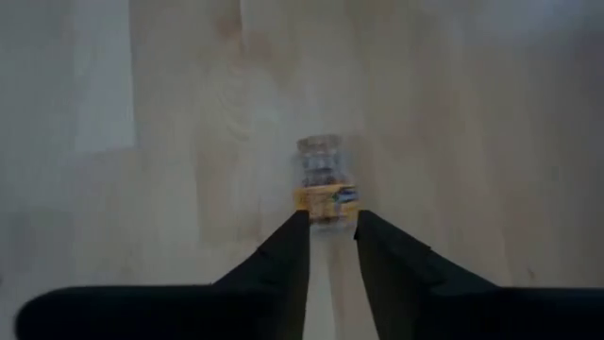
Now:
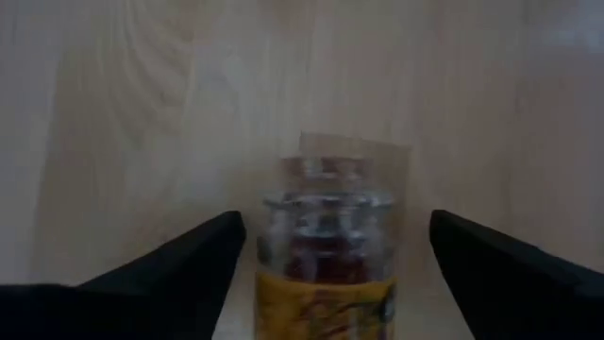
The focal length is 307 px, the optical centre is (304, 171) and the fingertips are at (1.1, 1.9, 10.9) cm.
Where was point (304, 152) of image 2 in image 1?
[308, 136]
